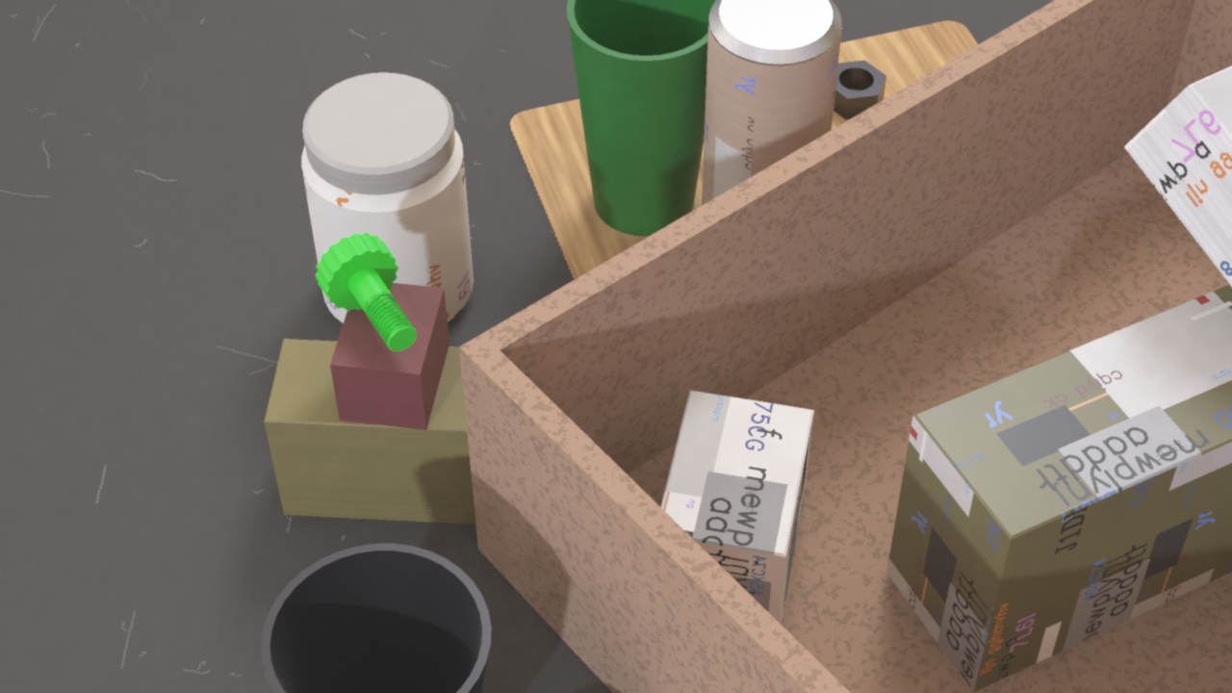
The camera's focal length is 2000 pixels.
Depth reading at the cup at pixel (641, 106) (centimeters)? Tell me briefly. Maybe 83.3 cm.
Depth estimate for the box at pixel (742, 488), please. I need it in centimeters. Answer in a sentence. That's 72.5 cm.
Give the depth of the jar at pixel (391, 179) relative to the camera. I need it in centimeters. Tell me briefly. 78.9 cm or so.
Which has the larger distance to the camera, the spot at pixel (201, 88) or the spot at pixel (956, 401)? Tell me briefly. Looks like the spot at pixel (201, 88).
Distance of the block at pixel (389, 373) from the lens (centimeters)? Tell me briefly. 73.0 cm or so.
